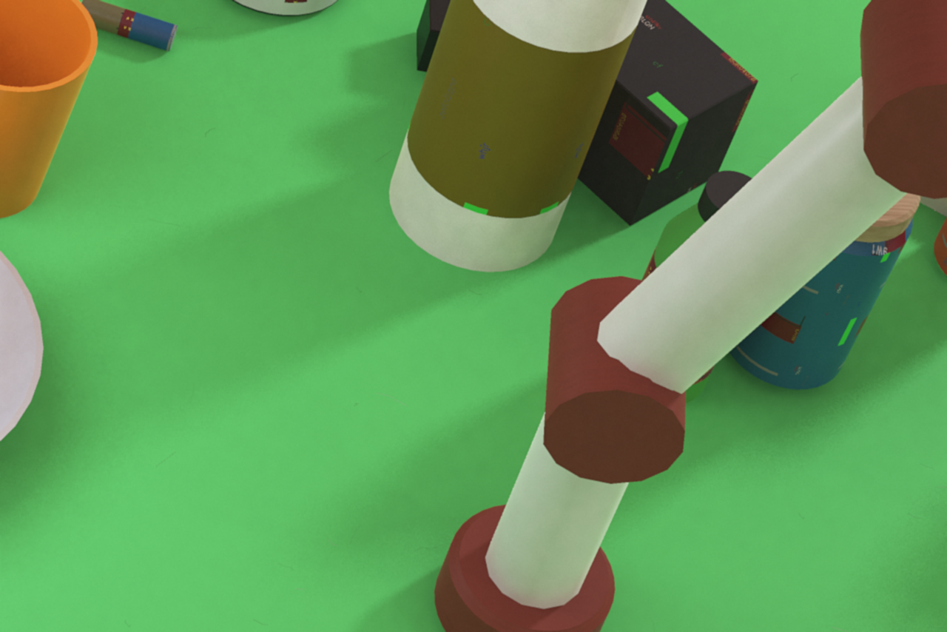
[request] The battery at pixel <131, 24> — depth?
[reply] 5.3 feet
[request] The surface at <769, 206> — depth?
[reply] 4.0 feet
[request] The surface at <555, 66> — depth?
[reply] 4.8 feet
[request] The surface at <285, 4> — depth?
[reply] 5.4 feet
